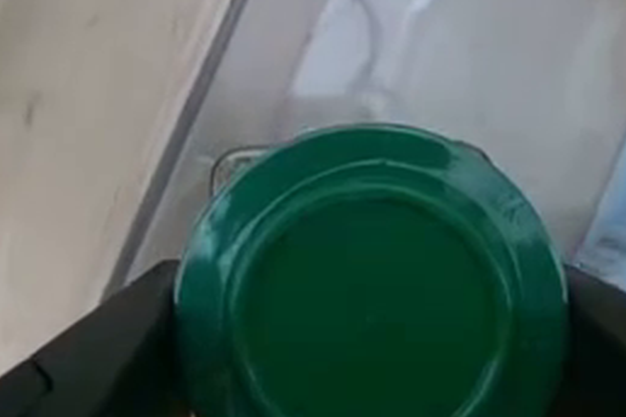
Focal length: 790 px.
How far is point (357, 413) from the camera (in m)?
0.085
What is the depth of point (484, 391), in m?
0.084
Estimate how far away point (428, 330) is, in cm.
8.4
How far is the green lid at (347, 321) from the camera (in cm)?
8.6
